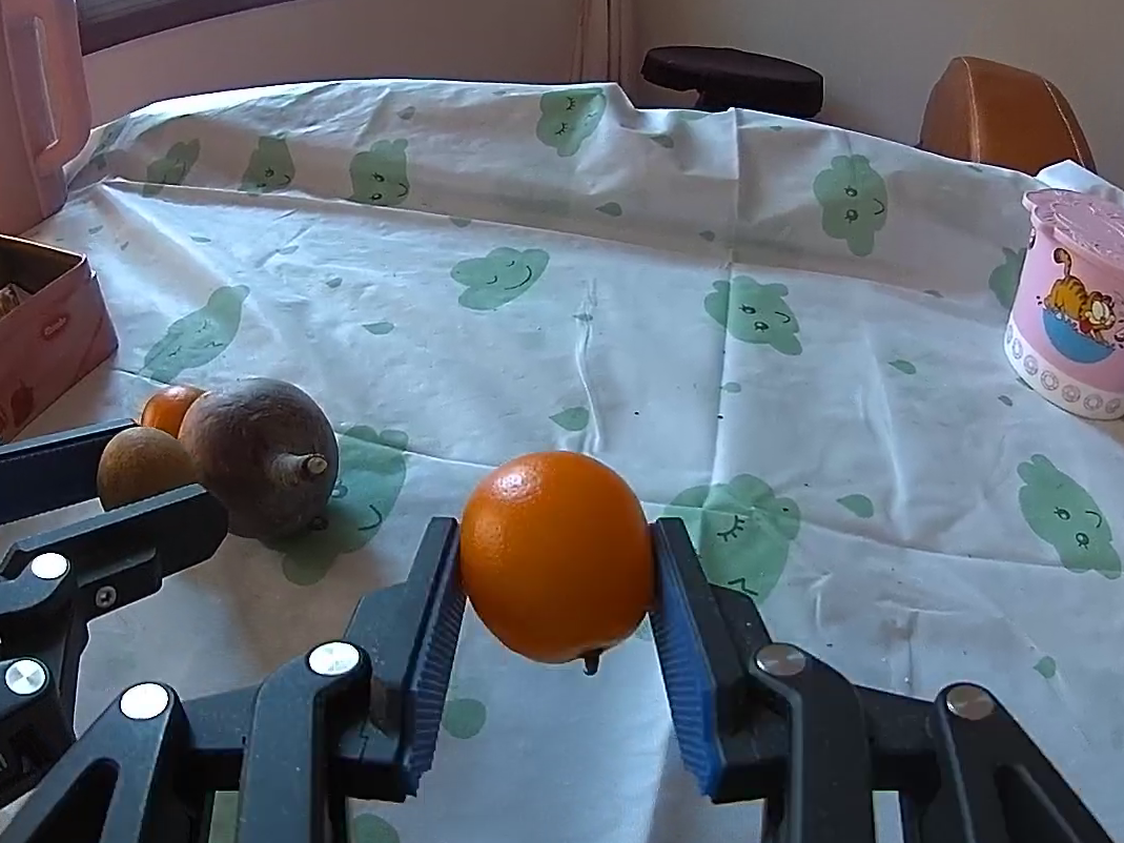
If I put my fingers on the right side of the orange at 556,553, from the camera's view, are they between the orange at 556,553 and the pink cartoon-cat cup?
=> yes
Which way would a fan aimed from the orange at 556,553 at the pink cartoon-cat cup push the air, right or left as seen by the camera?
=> right
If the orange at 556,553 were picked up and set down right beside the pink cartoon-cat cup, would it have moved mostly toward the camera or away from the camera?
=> away from the camera
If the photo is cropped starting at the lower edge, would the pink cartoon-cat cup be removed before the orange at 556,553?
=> no
